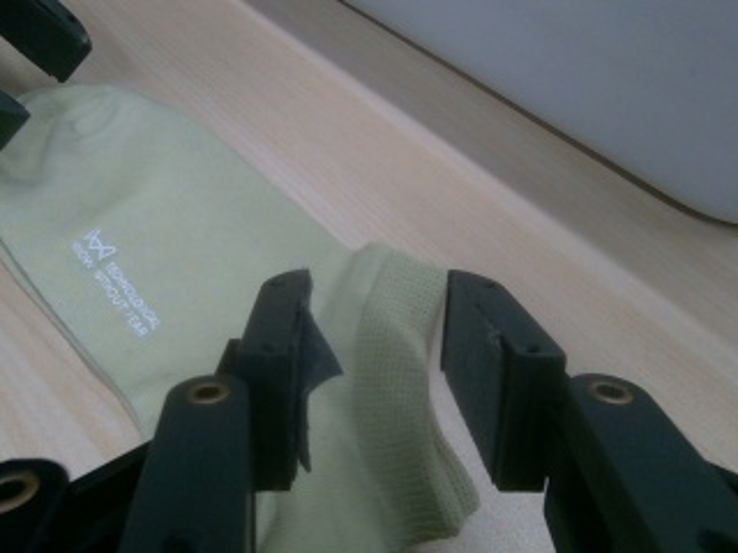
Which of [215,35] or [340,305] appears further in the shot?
[215,35]

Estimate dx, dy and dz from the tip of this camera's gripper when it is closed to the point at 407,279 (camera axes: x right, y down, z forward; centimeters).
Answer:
(1.0, -0.6, 2.6)

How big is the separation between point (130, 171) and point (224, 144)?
1.37 inches

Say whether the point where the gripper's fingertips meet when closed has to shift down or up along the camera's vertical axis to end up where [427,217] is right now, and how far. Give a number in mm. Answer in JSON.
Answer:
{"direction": "up", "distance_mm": 26}

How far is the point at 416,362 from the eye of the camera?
115mm

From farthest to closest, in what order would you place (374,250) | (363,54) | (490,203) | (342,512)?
(363,54) → (490,203) → (374,250) → (342,512)

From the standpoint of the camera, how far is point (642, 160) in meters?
0.171

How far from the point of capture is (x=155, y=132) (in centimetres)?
17.7

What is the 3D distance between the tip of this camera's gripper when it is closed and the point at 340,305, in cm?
2.7

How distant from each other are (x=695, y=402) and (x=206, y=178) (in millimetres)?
163

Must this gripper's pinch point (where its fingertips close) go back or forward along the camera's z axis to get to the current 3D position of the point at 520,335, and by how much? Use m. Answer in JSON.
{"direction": "back", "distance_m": 0.038}

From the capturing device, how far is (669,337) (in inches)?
6.02

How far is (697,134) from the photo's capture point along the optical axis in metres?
0.150

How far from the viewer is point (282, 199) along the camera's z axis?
16.9 centimetres

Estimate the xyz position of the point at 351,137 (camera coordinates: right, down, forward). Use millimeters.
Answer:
(-7, -52, 188)

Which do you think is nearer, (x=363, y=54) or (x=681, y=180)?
(x=681, y=180)

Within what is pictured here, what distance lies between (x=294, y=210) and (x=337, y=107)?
5.4cm

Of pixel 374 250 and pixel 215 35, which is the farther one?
pixel 215 35

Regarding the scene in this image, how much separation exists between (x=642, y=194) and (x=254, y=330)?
158 mm

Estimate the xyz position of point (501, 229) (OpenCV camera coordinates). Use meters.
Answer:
(0.044, -0.016, 0.170)

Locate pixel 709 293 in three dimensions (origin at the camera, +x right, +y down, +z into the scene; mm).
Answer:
(104, 5, 161)

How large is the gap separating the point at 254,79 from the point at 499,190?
0.108 metres

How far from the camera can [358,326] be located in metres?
0.128

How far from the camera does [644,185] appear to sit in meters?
0.183

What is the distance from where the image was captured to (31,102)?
18.4 centimetres

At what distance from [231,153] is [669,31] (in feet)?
0.445

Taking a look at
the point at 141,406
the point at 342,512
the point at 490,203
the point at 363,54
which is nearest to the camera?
the point at 342,512
